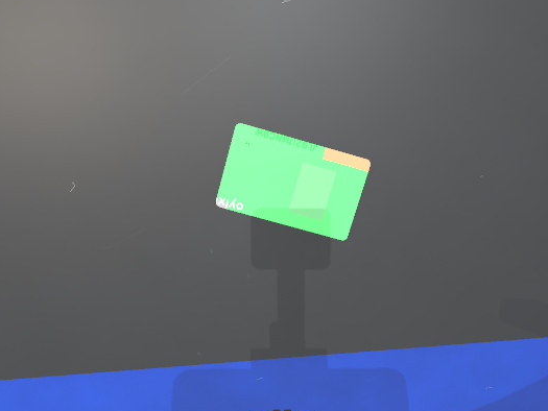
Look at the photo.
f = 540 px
The z-distance from the camera to the card near [291, 182] is 13.2 in.
A string stretched from the card near [291, 182] to point [482, 363] would measure 7.1 in.
The distance between the lens and point [145, 184] is 13.3 in.
The segment joining point [469, 248] and point [516, 112] has a length of 3.5 in.
